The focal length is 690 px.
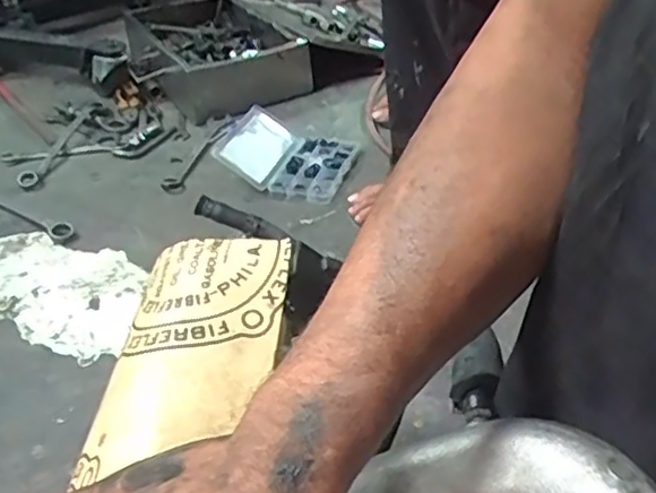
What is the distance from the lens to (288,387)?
11.56 inches

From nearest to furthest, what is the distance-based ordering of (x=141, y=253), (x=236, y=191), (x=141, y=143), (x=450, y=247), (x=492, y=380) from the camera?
(x=450, y=247) → (x=492, y=380) → (x=141, y=253) → (x=236, y=191) → (x=141, y=143)

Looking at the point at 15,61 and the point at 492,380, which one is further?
the point at 15,61

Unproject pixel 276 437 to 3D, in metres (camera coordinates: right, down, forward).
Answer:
(-0.021, 0.078, 0.281)

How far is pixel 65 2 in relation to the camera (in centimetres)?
124.8

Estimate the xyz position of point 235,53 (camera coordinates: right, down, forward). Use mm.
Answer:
(-183, -383, 1366)

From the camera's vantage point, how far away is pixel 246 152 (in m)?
1.05

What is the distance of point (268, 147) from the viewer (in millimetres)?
1098

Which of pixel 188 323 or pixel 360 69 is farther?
pixel 360 69

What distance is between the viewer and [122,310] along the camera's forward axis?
82.2 cm

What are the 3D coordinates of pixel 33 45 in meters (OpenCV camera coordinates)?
(-0.537, -0.366, 1.255)

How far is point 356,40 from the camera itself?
1370 mm

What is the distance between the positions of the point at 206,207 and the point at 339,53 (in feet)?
2.48

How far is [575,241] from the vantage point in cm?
31.8

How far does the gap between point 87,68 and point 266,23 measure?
1.149ft

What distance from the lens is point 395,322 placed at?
290mm

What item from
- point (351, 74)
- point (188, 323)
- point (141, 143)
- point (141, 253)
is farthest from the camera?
point (351, 74)

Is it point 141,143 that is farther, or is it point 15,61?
point 15,61

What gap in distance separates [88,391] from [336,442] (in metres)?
0.51

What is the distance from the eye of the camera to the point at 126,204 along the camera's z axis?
997mm

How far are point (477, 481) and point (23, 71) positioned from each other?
4.090 ft

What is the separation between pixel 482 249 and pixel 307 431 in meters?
0.11
